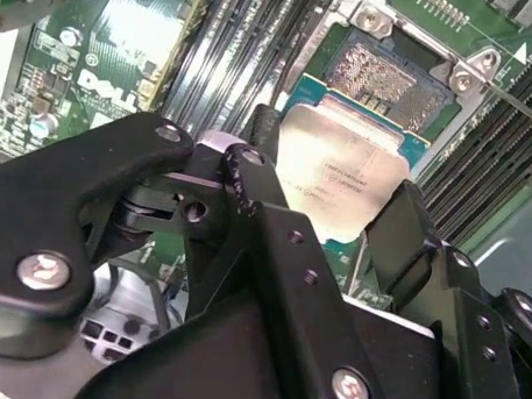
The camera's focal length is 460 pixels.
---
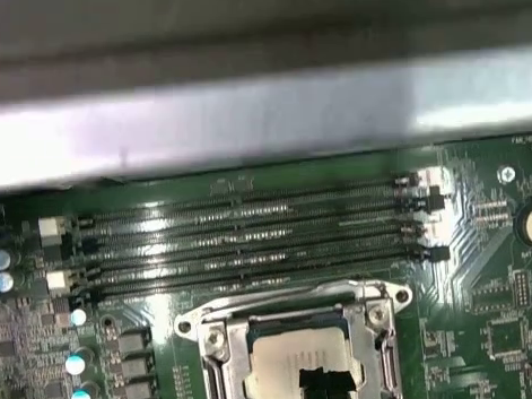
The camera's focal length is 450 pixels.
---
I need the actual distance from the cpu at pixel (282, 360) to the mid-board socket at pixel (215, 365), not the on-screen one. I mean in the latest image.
2.9 cm.
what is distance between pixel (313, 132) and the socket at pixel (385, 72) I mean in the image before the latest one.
6.7 cm.
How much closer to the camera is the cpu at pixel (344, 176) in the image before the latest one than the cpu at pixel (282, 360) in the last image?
4.2 cm.
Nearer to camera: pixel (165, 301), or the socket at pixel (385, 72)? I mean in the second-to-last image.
The socket at pixel (385, 72).
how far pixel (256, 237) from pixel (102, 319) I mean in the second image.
7.5 cm.
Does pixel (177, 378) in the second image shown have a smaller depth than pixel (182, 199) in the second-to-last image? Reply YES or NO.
NO.
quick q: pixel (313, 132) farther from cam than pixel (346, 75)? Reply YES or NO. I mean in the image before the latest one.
NO.
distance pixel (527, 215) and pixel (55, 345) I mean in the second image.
21.2 cm.
